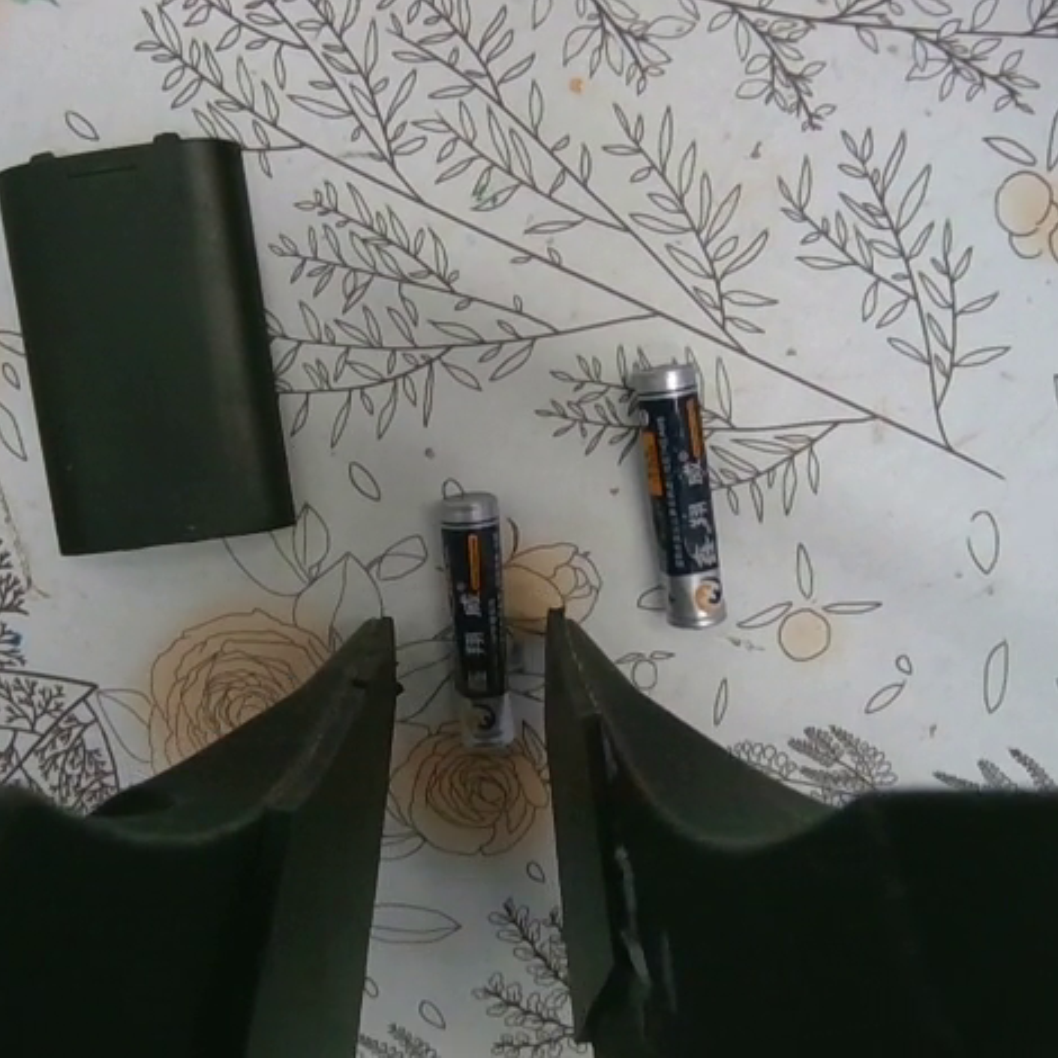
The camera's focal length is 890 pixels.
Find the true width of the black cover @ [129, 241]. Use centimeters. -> 3.8 centimeters
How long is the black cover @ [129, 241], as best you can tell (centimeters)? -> 6.1 centimeters
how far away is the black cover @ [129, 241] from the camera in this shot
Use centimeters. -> 13.7 centimeters
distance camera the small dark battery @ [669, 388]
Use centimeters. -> 13.6 centimeters
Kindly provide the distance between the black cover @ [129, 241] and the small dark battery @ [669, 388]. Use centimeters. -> 8.7 centimeters
